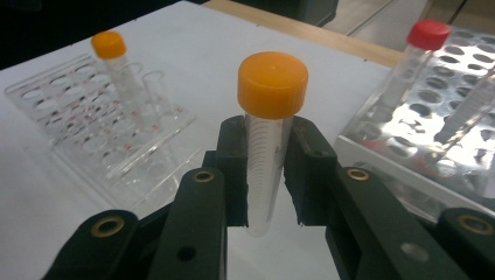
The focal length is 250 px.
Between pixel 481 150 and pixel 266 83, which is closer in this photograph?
pixel 266 83

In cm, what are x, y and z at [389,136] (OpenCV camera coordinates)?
(10.0, -0.2, 17.8)

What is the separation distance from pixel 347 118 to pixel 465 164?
0.144 metres

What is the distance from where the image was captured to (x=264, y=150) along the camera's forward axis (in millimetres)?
82

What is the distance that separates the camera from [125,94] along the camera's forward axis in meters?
0.203

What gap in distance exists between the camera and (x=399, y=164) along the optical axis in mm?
162

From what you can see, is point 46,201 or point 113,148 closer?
point 113,148

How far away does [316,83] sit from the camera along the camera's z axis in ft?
1.126

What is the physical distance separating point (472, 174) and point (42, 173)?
35.2cm

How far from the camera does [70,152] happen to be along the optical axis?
0.264 metres

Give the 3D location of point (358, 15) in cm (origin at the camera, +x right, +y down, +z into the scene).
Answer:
(96.7, -108.7, 220.6)

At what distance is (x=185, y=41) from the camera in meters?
0.423

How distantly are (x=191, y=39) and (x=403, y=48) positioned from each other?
192.4 centimetres

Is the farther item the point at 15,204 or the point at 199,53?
the point at 199,53

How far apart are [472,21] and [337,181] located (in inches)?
60.14

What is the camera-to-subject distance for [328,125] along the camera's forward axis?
28.9 centimetres

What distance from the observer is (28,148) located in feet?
0.874
